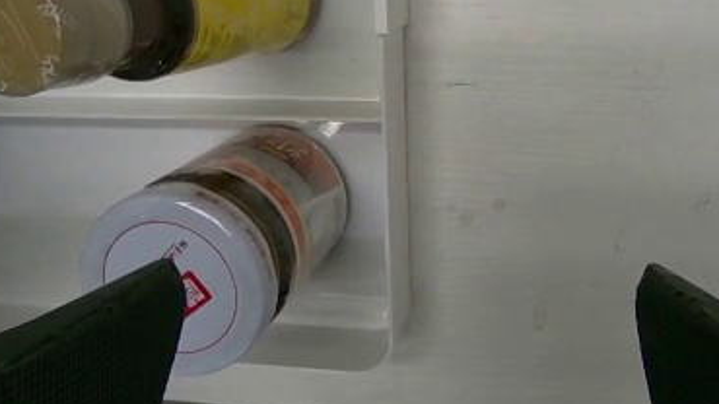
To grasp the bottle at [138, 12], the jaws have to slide left.
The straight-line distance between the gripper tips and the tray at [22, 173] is 0.264 m.
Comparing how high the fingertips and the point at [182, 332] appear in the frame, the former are higher.
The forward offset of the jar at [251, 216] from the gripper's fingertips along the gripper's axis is 0.063 m.
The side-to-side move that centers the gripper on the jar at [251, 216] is 0.053 m to the left.
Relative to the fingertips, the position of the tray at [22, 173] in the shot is higher.
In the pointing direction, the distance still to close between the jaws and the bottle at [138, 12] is 0.066 m.
